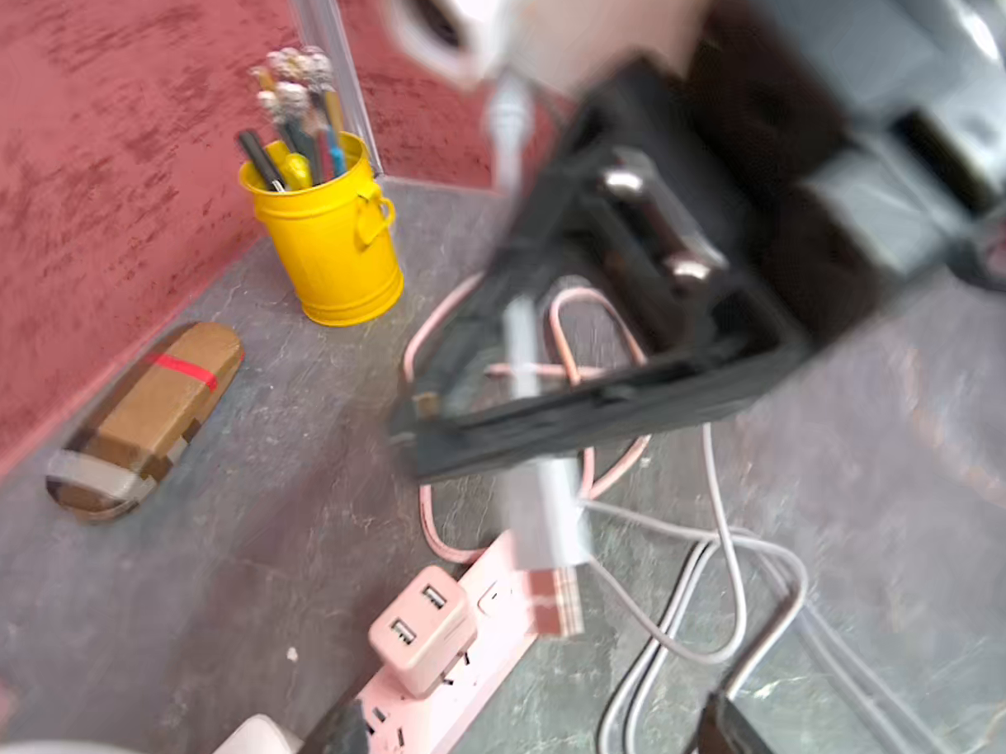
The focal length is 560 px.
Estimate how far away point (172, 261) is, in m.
0.519
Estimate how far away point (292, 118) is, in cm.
35.8
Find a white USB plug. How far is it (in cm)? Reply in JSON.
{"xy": [545, 520], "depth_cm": 11.7}
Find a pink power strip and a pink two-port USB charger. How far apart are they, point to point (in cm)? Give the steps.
Pink power strip: at (430, 735), depth: about 25.1 cm
Pink two-port USB charger: at (422, 632), depth: about 23.5 cm
Difference in the image plane: about 5.0 cm
Depth difference = 25.1 - 23.5 = 1.6 cm
Total distance = sqrt(difference in the image plane^2 + depth difference^2) = sqrt(5.0^2 + 1.6^2) = 5.2 cm
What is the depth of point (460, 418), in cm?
11.5
